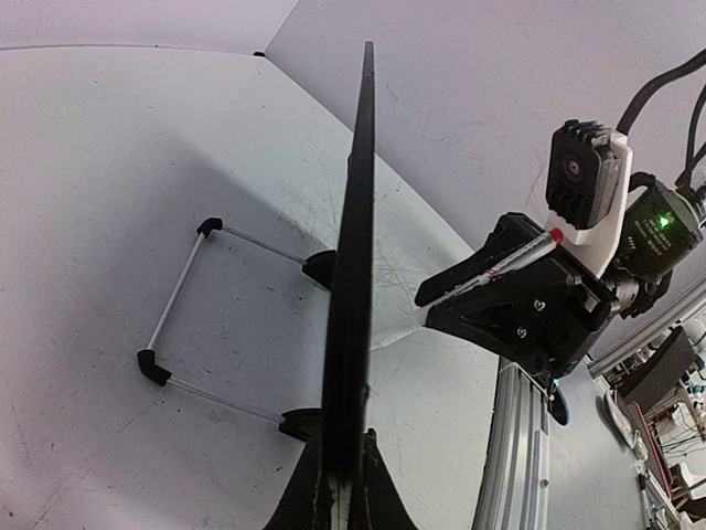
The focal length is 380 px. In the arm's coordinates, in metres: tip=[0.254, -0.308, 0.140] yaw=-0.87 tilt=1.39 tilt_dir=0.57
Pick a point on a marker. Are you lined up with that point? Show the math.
Marker: pixel (549, 240)
Where the gripper would land if lowered straight down: (197, 515)
Error right in the image ≈ 0.102 m
Error up in the image ≈ 0.115 m
Image right, in the arm's axes = (cos(yaw), sin(yaw)) = (cos(-0.87), sin(-0.87)) = (0.645, -0.764)
Image up, in the arm's axes = (-sin(yaw), cos(yaw)) = (0.764, 0.645)
Move = error right × image right + error up × image up = 0.102 × (0.645, -0.764) + 0.115 × (0.764, 0.645) = (0.154, -0.004) m
New position = tip + move = (0.254, -0.308) + (0.154, -0.004) = (0.408, -0.312) m
Distance to move = √(0.154² + (-0.004)²) = 0.154 m
Lined up (within 0.02 m)? 0.154 ≥ 0.02, so no
